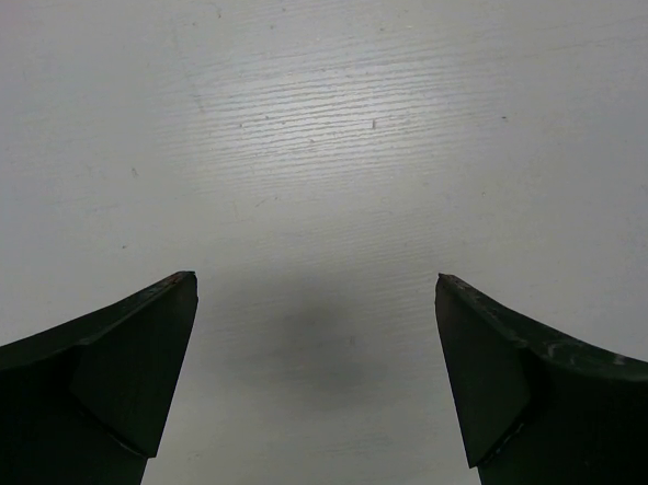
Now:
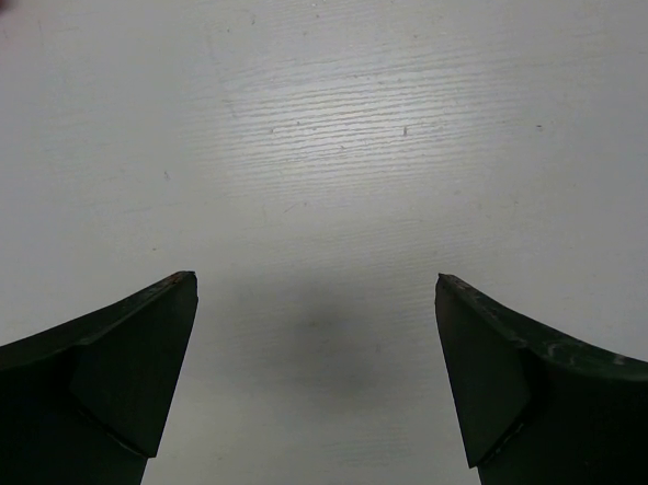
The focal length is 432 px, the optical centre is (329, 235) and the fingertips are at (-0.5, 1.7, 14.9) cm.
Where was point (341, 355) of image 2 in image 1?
[320, 349]
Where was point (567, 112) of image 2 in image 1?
[531, 103]
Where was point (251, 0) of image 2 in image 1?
out of view
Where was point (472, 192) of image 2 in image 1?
[440, 183]
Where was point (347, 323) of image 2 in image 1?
[323, 317]
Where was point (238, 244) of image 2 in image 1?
[210, 240]
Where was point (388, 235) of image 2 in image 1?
[359, 228]
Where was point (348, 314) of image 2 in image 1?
[323, 308]
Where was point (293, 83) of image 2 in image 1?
[261, 77]
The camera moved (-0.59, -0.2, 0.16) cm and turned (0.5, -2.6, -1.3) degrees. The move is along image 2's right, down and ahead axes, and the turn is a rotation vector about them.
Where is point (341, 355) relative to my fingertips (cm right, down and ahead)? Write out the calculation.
Same point in image 1: (320, 349)
Lens distortion: small
Without the rotation = (320, 349) rotated by (-0.5, 2.6, 1.3) degrees = (337, 353)
Shift in x = 337 − 341 = -4 px, too small to triangulate
Depth by eye ≈ 30.5 cm
Right of the camera = (x − centre x) × depth ÷ focal length = (341 − 329) × 30.5 ÷ 432 = 0.8 cm
Down from the camera = (y − centre y) × depth ÷ focal length = (355 − 235) × 30.5 ÷ 432 = 8.5 cm
From the fingertips = (right, down, depth) − fingertips = (0.8, 8.5, 30.5) − (-0.5, 1.7, 14.9) = (1.3, 6.8, 15.6) cm
Would the fingertips close on that exact spot? no
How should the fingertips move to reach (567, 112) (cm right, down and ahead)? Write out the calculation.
Same point in image 1: (531, 103)
Lens distortion: small
Without the rotation = (531, 103) rotated by (-0.5, 2.6, 1.3) degrees = (558, 109)
Shift in x = 558 − 567 = -9 px, too small to triangulate
Depth by eye ≈ 28.6 cm
Right of the camera ≈ 16.0 cm
Down from the camera ≈ -8.3 cm
From the fingertips = (right, down, depth) − fingertips = (16.0, -8.3, 28.6) − (-0.5, 1.7, 14.9) = (16.5, -10.0, 13.7) cm
Would the fingertips close on that exact spot? no
